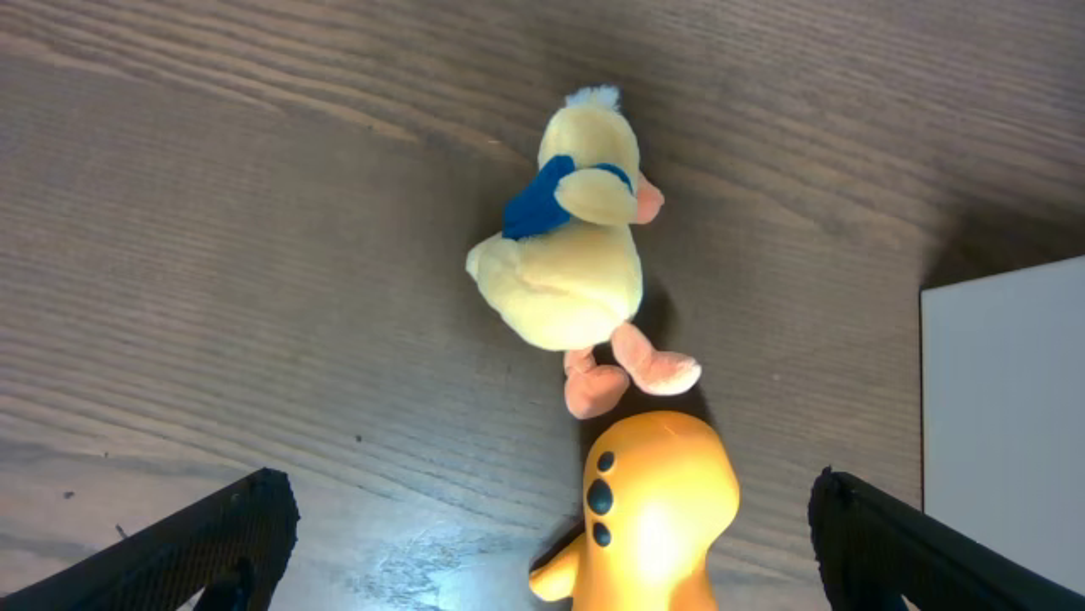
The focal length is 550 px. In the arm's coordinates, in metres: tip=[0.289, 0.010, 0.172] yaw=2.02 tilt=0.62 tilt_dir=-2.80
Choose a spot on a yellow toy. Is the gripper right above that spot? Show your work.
Yellow toy: at (555, 270)
Spot straight below the gripper: (517, 432)
Offset right in the picture ≈ 0.013 m
Offset up in the picture ≈ 0.068 m
Picture right, in the arm's axes = (cos(yaw), sin(yaw)) = (cos(2.02), sin(2.02)) = (-0.434, 0.901)
Picture up, in the arm's axes = (-sin(yaw), cos(yaw)) = (-0.901, -0.434)
Move = offset right · picture right + offset up · picture up = 0.013 · (-0.434, 0.901) + 0.068 · (-0.901, -0.434) = (-0.067, -0.018) m
Target = tip + move = (0.289, 0.010) + (-0.067, -0.018) = (0.222, -0.008) m
Length of the move = √((-0.067)² + (-0.018)²) = 0.069 m
Lined up (within 0.02 m)? 0.069 ≥ 0.02, so no
